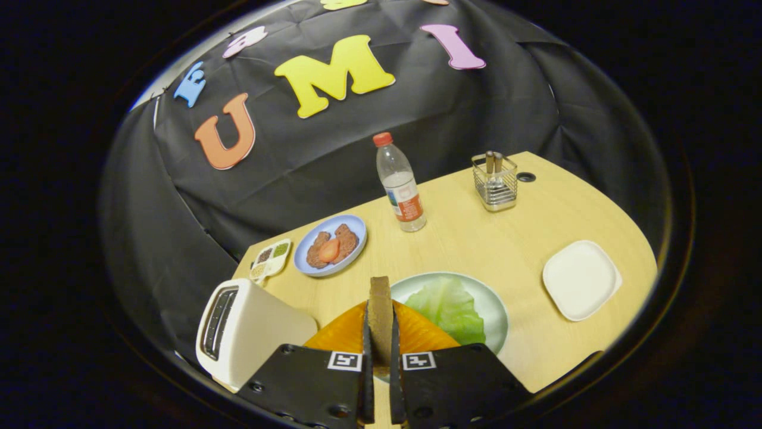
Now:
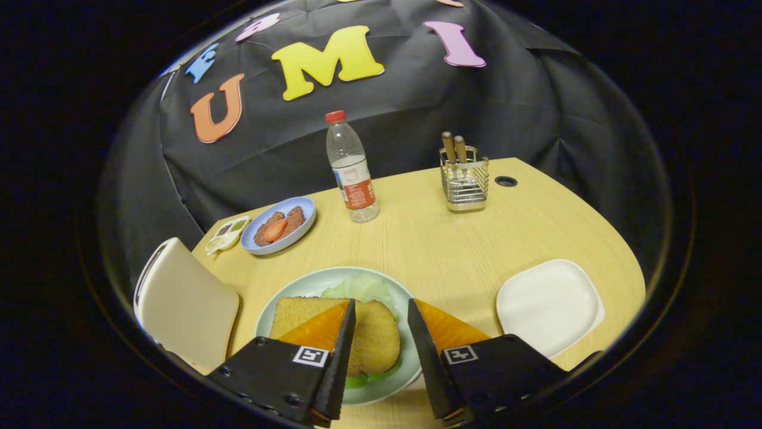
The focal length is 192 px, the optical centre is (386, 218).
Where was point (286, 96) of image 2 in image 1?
[301, 114]
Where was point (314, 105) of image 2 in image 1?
[332, 120]
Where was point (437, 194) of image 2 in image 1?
[472, 197]
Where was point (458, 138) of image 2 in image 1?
[497, 155]
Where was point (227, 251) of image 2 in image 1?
[276, 277]
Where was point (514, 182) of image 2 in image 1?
[533, 177]
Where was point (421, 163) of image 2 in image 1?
[445, 167]
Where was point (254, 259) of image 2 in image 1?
[314, 281]
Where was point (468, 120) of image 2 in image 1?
[478, 120]
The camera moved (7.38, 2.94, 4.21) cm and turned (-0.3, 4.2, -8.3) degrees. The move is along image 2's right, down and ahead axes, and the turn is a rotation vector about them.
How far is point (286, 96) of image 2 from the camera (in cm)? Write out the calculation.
In image 1: (301, 114)
Lens distortion: too large to triangulate
Depth ≈ 45.9 cm
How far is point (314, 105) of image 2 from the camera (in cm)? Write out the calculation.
In image 1: (332, 120)
Lens distortion: too large to triangulate
Depth ≈ 50.1 cm
